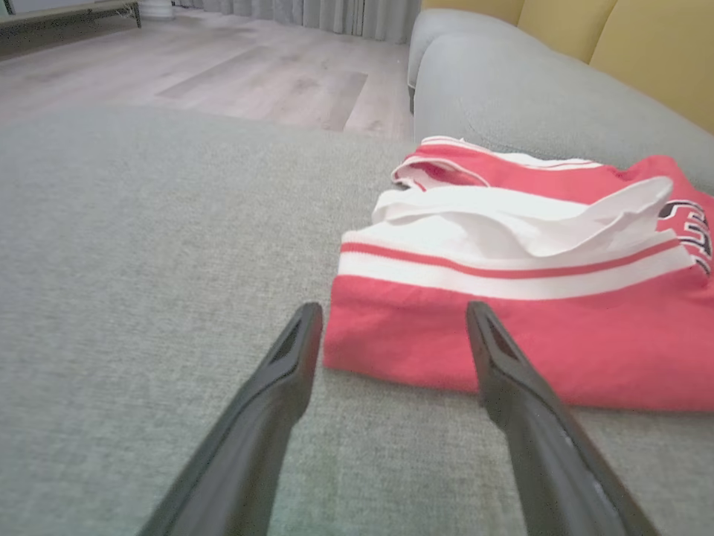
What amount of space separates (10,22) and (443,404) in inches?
90.44

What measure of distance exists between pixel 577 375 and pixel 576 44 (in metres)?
1.760

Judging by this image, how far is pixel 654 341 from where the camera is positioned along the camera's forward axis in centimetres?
12.1

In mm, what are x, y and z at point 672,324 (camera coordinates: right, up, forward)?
(126, -22, 131)

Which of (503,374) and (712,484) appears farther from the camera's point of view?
(712,484)

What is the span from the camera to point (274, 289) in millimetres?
157

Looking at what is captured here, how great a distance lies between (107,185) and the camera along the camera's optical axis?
8.56 inches

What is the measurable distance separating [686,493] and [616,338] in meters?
0.053

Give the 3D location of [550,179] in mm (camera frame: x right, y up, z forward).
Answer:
(143, 66, 258)

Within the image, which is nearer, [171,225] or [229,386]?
[229,386]

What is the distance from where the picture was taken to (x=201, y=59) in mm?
1923

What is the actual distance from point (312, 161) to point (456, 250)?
0.510 ft

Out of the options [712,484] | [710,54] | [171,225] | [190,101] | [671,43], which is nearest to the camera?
[712,484]

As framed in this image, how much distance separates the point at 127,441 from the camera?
0.357 feet

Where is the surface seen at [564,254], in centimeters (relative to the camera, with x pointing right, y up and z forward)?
(8.2, 0.5, 13.6)

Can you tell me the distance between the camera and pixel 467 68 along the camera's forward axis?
0.782 metres

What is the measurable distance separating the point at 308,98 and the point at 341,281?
1.686 m

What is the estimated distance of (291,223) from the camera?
0.640 feet

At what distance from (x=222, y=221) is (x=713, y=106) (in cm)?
104.7

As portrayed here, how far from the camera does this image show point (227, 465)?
60mm

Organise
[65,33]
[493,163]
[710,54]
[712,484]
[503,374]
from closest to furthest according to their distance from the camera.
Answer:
[503,374] → [712,484] → [493,163] → [710,54] → [65,33]

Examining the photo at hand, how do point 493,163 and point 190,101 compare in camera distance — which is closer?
point 493,163

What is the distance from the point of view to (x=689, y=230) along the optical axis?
7.33 inches
